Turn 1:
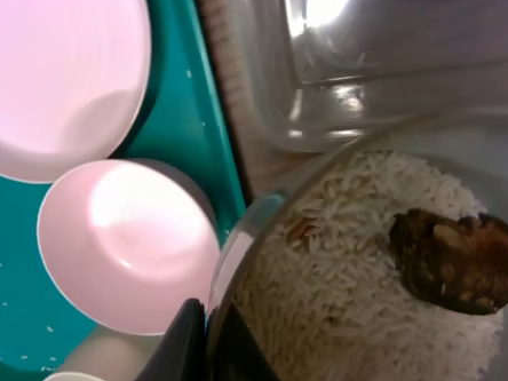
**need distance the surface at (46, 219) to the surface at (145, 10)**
13.9 centimeters.

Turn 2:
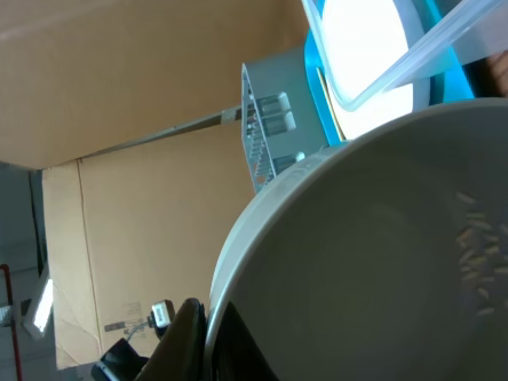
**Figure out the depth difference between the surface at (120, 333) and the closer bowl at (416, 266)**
100.4 centimeters.

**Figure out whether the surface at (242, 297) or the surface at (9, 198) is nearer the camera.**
The surface at (242, 297).

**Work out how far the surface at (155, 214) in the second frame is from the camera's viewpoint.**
118.0 centimeters.

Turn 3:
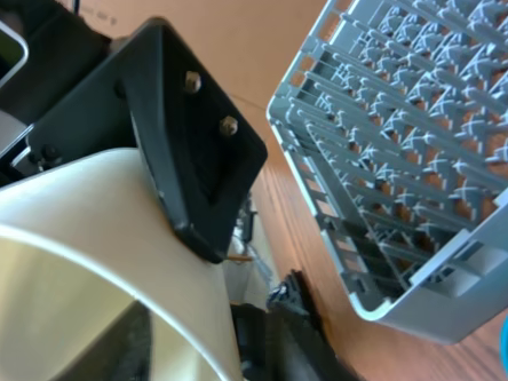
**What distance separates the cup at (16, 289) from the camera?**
10.5 centimeters.

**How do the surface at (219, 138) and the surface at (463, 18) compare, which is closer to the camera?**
The surface at (219, 138).

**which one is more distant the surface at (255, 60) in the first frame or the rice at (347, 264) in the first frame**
The surface at (255, 60) in the first frame.

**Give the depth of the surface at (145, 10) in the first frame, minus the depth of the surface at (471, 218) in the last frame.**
-21.6 centimeters.

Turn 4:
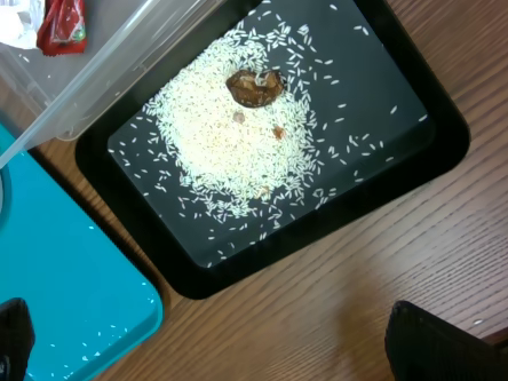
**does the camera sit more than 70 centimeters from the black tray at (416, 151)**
No.

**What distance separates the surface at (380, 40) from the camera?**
28.4 centimeters.

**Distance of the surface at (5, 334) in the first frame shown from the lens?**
32.4 centimeters.

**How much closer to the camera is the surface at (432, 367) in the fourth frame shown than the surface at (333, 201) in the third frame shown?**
46.1 centimeters.

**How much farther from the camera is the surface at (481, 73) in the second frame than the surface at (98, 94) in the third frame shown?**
12.0 centimeters.

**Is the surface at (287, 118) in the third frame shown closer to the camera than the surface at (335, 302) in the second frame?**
No.

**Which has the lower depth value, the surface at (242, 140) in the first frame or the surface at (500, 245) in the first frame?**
The surface at (500, 245) in the first frame.

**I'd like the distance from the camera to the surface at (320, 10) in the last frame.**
28.3 centimeters.

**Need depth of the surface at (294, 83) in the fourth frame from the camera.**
30.3 centimeters.

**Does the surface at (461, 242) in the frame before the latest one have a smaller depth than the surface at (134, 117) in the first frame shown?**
No.

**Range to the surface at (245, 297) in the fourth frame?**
38.6 centimeters.

